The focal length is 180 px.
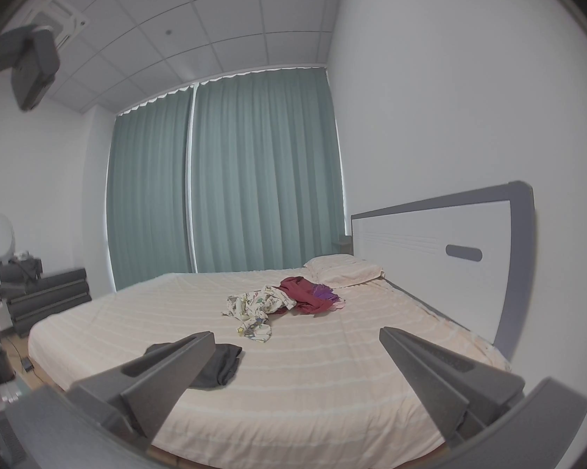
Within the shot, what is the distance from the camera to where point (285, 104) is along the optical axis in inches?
76.63

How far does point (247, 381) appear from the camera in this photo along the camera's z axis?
0.376 meters

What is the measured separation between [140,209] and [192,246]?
3.204ft

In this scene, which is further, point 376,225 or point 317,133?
point 317,133

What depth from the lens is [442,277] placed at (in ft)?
1.756

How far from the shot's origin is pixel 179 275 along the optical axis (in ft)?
5.267

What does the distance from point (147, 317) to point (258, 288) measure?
67.3 centimetres

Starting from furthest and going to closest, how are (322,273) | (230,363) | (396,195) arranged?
(322,273), (396,195), (230,363)

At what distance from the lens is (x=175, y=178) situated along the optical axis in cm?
195.5

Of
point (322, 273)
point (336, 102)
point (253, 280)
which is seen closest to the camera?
point (322, 273)

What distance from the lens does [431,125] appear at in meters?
0.528

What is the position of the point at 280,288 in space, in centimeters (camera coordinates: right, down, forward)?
(-6.0, 25.6, 83.5)

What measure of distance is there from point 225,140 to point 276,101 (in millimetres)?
790

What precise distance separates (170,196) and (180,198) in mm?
155

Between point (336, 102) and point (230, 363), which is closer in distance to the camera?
point (230, 363)

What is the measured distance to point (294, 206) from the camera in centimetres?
199.1

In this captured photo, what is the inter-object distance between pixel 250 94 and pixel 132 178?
1950mm

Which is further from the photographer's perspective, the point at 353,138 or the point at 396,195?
the point at 353,138

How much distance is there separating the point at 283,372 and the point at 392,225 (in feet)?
2.879

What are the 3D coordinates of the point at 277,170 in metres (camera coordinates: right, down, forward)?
(-0.179, -0.713, 1.973)

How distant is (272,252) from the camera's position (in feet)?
6.563

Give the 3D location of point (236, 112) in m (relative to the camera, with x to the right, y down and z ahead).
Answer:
(-0.693, -1.506, 1.945)

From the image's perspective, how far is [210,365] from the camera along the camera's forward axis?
387 millimetres
